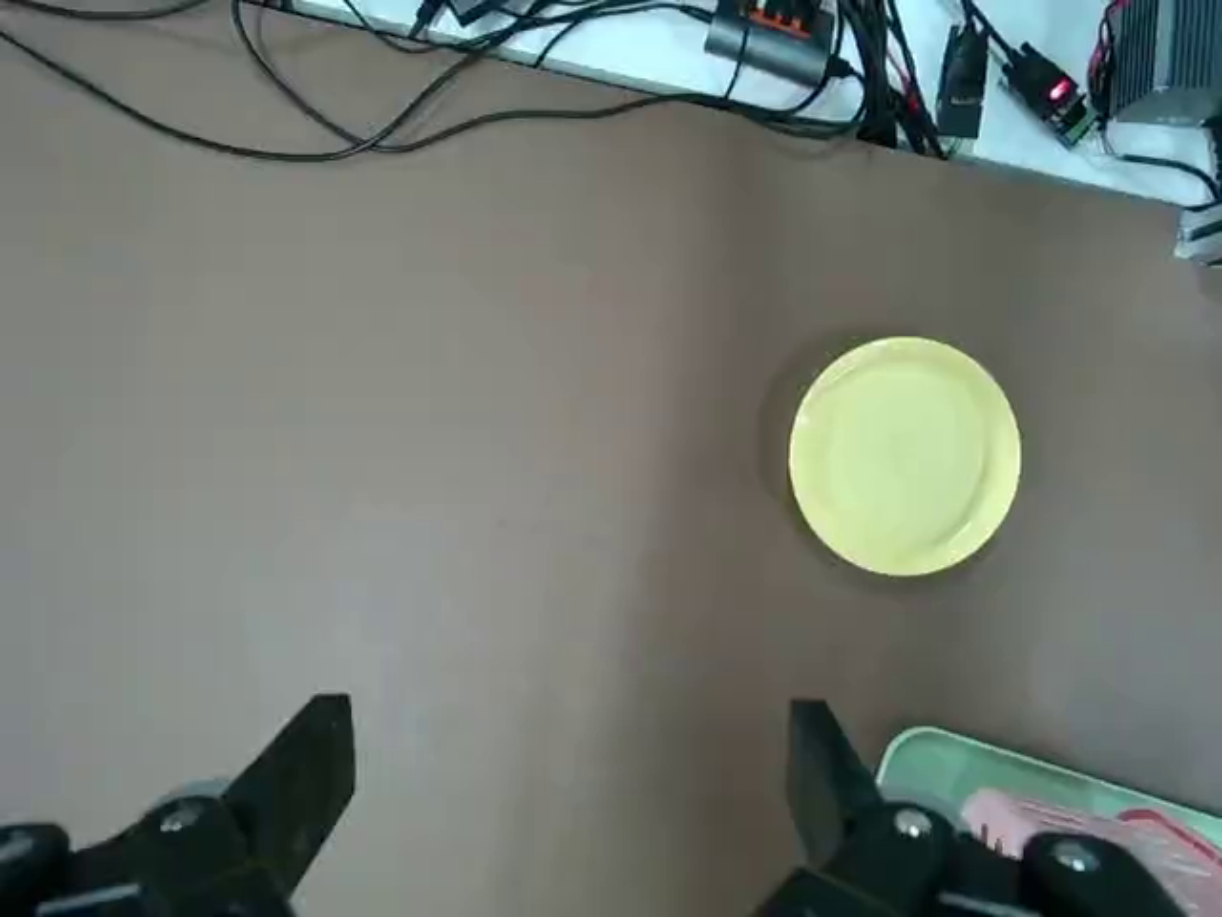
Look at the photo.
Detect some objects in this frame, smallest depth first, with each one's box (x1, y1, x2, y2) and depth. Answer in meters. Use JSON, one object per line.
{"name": "black electronic adapter", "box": [1002, 42, 1096, 147], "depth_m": 0.588}
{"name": "black electronic adapter", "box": [936, 21, 987, 139], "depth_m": 0.589}
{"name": "yellow plate", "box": [789, 338, 1022, 577], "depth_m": 0.590}
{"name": "green plastic tray", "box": [876, 726, 1222, 848], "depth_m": 0.591}

